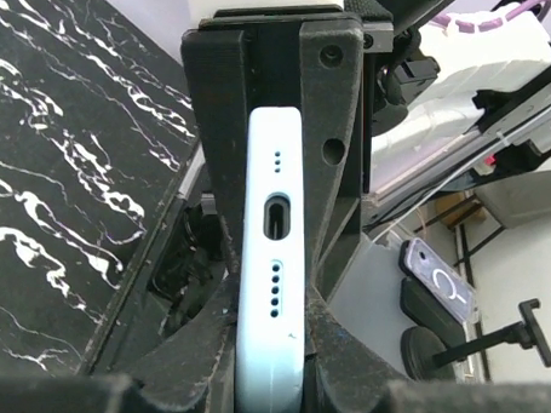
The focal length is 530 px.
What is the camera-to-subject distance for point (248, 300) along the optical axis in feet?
0.314

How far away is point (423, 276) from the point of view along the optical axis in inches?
33.65

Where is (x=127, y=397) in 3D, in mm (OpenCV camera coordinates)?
(-9, 12, 32)

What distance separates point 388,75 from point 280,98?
0.148 m

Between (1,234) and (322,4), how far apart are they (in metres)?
0.328

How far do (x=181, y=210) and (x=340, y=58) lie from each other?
15.52 inches

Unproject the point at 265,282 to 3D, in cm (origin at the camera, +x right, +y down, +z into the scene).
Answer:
(-0.2, 1.4, 9.8)

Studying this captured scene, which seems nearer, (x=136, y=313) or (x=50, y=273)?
(x=50, y=273)

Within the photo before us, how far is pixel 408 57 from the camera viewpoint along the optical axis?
0.314 metres

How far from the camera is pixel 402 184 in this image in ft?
2.609

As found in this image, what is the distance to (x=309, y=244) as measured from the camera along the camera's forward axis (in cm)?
18.3

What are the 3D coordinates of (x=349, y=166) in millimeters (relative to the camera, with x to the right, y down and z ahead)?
(31, -17, 220)

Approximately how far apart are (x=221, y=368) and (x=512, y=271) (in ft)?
9.760

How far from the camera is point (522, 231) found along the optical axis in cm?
287.6

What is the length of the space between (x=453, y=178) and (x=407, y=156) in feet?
0.243

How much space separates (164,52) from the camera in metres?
0.697

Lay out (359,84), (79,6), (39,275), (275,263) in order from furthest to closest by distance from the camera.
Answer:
(79,6) → (39,275) → (359,84) → (275,263)

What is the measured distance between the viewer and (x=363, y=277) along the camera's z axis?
2.472 ft

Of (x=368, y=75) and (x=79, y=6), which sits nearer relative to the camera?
(x=368, y=75)

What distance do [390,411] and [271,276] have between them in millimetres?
68

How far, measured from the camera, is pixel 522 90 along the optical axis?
19.75 inches

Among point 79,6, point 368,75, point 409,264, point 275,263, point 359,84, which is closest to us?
point 275,263
